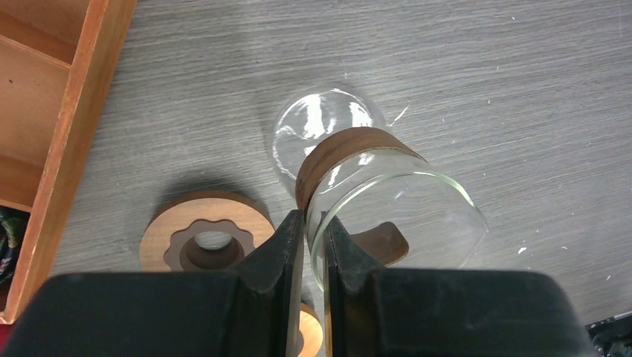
nearer to lens (the surface at (200, 124) / the surface at (54, 57)) ... surface at (54, 57)
camera-nearest of the surface at (314, 314) and the surface at (366, 64) ... surface at (366, 64)
the surface at (20, 16) distance to camera (cm) ... 17.2
the surface at (36, 26) depth (from camera) (cm) ... 17.5
depth at the surface at (248, 200) (cm) ... 23.8
